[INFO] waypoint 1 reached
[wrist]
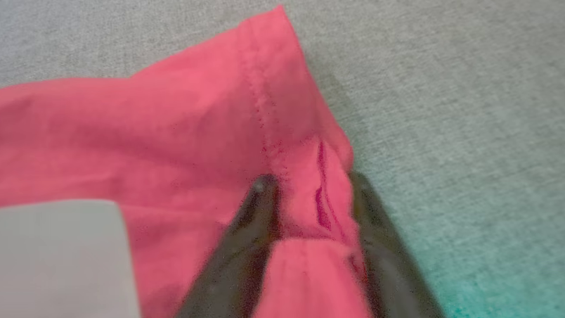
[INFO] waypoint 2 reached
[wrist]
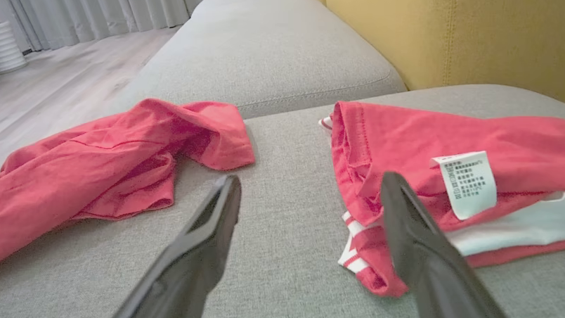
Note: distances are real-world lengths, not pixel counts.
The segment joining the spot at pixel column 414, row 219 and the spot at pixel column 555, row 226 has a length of 153 mm.
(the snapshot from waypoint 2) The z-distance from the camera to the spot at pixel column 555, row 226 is 184 mm.
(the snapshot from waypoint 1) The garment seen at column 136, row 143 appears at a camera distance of 107 mm.
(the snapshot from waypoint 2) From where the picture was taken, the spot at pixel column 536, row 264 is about 183 mm away.
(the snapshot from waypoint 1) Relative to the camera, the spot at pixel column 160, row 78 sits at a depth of 115 mm.
